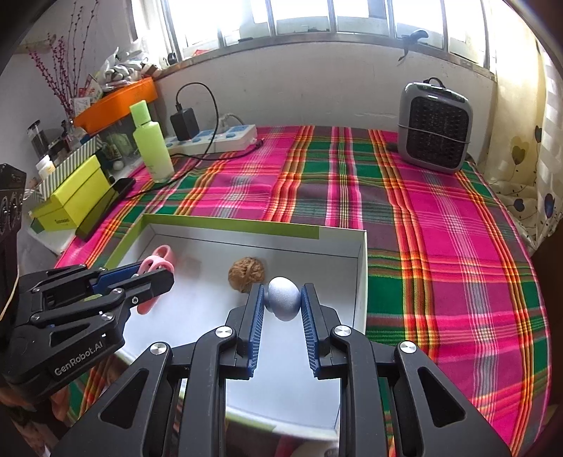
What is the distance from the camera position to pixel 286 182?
0.895ft

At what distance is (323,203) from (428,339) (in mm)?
177

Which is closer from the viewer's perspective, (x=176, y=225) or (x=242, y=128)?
(x=176, y=225)

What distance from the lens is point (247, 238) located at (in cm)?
20.1

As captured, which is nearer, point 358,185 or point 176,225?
point 176,225

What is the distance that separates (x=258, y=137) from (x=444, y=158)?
1.125ft

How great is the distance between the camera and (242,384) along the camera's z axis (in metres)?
0.125

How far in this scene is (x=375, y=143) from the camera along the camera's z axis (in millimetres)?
339

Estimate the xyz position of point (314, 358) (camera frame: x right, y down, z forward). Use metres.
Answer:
(0.012, 0.044, 0.069)

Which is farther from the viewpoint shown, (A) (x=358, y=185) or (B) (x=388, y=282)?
(A) (x=358, y=185)

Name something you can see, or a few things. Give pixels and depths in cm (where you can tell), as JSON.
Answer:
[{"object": "grey heater", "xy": [436, 127], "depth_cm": 21.6}, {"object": "brown walnut", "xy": [245, 272], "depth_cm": 16.3}, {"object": "black phone", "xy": [106, 206], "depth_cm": 30.7}, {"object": "pale blue-white egg-shaped ball", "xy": [283, 299], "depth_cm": 11.2}, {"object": "green bottle", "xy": [151, 141], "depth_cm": 29.1}, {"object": "yellow-green box", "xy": [70, 200]}]

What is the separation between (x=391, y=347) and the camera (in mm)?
69

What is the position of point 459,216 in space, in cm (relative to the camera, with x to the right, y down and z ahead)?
(22.3, -2.4, 19.9)

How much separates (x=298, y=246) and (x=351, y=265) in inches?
1.94

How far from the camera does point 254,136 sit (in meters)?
0.401

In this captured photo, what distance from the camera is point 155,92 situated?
1.473ft

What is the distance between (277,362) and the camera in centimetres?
13.5

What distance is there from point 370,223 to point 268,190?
13.0 cm
